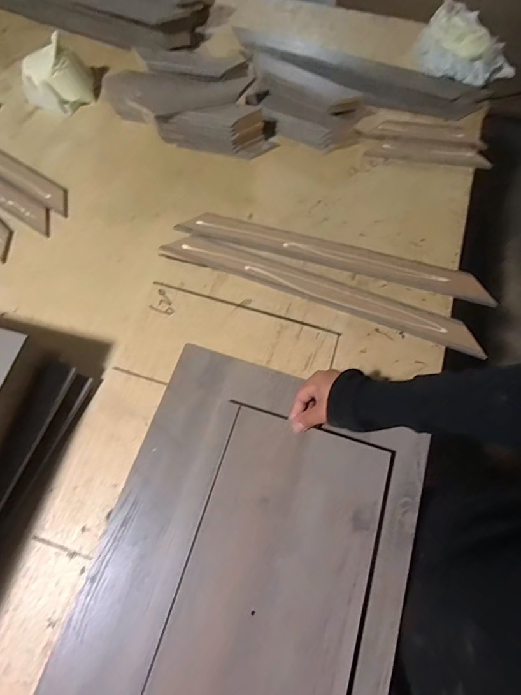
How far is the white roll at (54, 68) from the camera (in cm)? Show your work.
Edge pixels: (31, 53), (78, 108)
True size ≈ 14.0 cm
Size in the image = √((78 - 31)² + (108 - 53)²) = 72 px
Focal length ≈ 380 px
Distance = focal length × true size / size in the image = 380 × 14.0 / 72 = 73.9 cm
